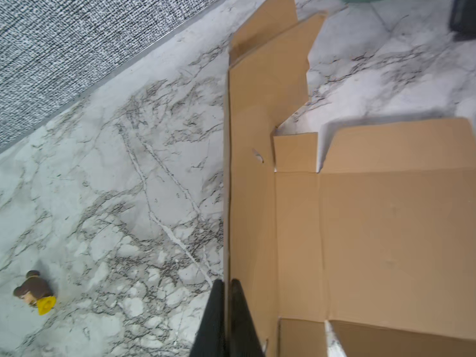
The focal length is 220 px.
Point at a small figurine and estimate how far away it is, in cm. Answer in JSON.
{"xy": [34, 291], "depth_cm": 30.6}
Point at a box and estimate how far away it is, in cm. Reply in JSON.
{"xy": [379, 243], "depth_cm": 21.8}
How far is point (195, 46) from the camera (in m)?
0.34
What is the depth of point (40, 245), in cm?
34.9
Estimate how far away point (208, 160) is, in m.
0.29
